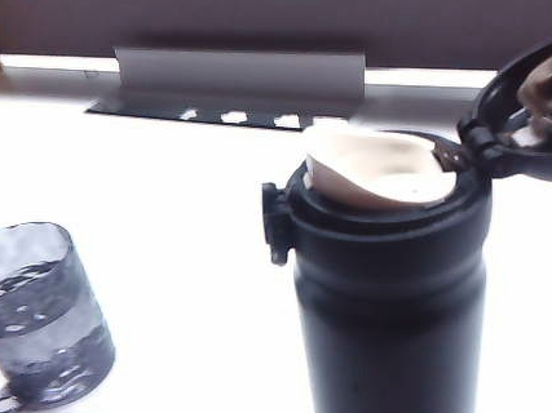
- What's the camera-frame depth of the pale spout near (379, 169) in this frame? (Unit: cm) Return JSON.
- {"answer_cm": 17.1}
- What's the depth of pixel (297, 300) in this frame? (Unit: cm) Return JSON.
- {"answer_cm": 18.6}
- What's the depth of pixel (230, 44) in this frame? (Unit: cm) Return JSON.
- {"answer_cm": 78.6}
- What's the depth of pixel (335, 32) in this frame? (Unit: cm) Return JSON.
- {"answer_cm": 71.1}
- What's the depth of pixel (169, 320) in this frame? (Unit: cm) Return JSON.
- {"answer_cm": 43.6}
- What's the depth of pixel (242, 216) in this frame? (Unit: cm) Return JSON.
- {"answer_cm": 54.0}
